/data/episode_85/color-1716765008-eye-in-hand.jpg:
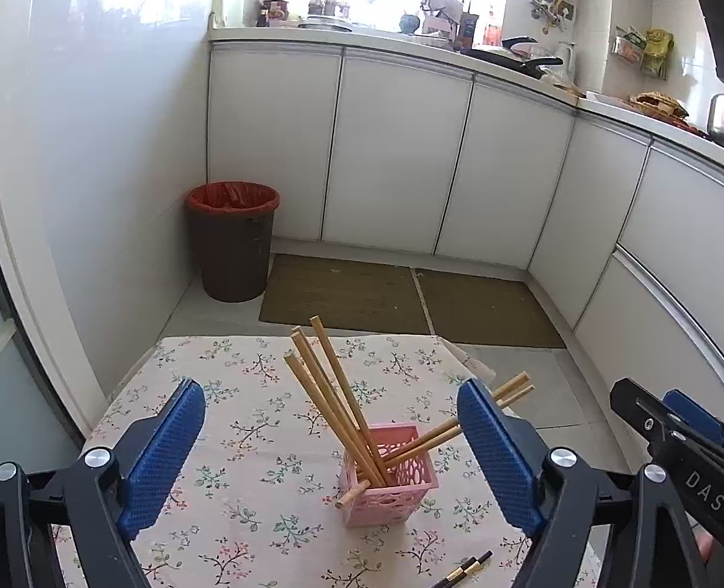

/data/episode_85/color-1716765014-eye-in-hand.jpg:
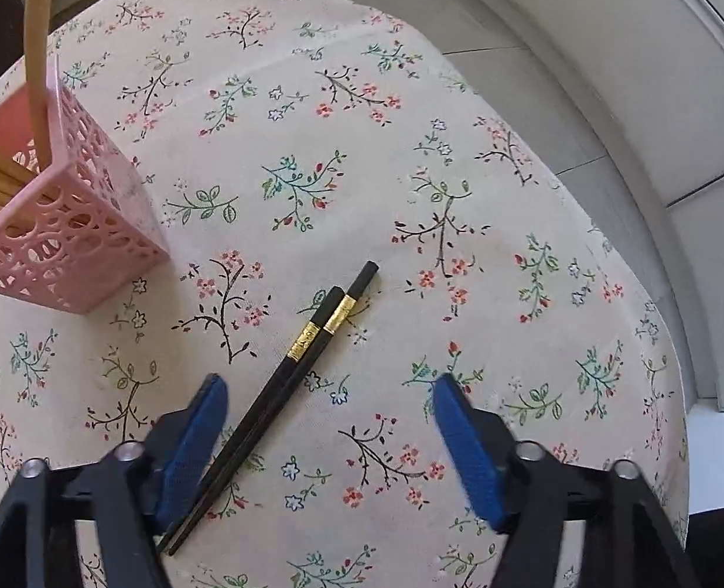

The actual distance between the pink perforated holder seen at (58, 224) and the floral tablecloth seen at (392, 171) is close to 17.0 cm.
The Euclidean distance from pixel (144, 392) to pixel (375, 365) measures 12.2 cm.
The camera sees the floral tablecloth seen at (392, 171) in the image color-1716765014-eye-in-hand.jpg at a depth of 19.8 cm.
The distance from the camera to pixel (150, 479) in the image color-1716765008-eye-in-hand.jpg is 7.3 cm.
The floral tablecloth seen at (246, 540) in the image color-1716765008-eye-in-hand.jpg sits 29.2 cm from the camera.
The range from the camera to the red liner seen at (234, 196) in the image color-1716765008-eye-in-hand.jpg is 102.7 cm.
